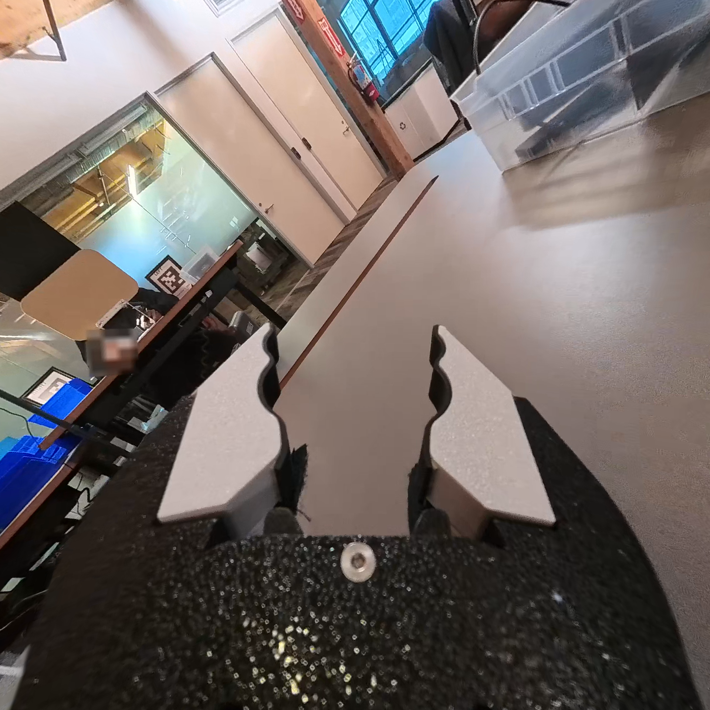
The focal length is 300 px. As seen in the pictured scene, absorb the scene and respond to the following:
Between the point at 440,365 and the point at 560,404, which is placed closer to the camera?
the point at 440,365

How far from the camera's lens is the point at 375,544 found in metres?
0.052

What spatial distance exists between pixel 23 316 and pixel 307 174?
11.479 ft

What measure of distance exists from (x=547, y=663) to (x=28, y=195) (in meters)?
4.275

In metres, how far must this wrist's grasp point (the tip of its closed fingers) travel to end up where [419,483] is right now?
0.097

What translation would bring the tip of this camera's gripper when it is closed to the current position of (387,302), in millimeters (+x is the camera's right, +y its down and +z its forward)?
(38, -45, 194)

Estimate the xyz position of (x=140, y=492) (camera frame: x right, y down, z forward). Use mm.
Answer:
(-46, 29, 64)

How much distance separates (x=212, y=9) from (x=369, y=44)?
7.157ft

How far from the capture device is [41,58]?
8.578ft

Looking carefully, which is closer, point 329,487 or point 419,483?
point 419,483

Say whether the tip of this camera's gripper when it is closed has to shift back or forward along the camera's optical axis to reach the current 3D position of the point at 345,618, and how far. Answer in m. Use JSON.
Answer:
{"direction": "back", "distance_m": 0.108}

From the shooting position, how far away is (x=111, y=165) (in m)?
3.035

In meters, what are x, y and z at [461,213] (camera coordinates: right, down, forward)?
(0.132, -0.175, 0.369)

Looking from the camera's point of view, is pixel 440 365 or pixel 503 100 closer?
pixel 440 365

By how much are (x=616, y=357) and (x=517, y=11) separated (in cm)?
200.5

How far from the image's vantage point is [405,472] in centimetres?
18.2

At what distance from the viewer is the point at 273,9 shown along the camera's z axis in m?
3.720

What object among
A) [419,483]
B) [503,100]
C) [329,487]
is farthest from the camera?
[503,100]

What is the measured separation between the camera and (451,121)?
3.820 m

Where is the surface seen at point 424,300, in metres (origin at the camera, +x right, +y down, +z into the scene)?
(0.069, -0.054, 0.296)

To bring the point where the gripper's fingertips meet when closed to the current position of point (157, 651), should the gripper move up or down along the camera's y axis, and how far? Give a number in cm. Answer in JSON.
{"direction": "down", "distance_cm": 5.6}

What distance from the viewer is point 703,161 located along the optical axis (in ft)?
0.602

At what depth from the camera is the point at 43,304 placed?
1143 mm

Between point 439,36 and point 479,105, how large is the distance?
1.785 m

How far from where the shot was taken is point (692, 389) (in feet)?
0.389

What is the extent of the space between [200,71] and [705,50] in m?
4.794

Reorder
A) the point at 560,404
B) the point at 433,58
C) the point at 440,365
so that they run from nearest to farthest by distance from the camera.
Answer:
the point at 440,365 < the point at 560,404 < the point at 433,58
